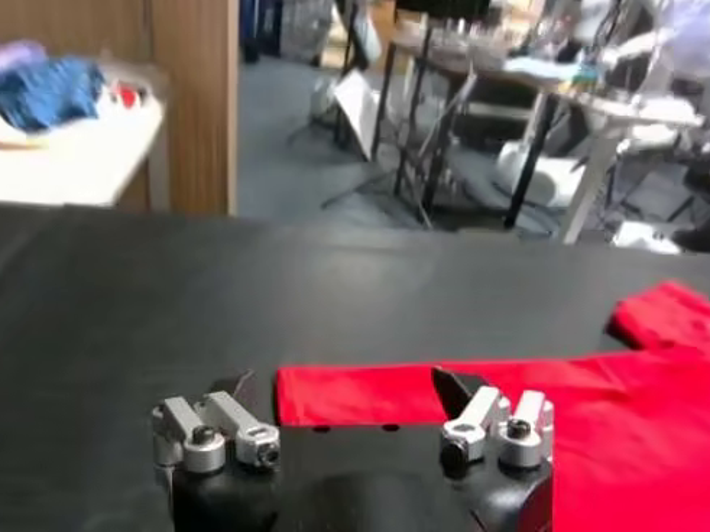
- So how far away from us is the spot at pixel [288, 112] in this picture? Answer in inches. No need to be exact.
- Roughly 154in
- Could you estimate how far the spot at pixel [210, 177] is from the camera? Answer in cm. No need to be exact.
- Roughly 95cm
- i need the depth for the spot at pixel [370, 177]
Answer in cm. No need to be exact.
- Roughly 291cm
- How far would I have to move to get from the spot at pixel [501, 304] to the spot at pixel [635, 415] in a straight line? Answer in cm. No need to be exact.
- Roughly 15cm
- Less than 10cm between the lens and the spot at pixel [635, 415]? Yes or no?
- No
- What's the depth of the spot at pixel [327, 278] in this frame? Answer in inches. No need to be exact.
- Roughly 17in
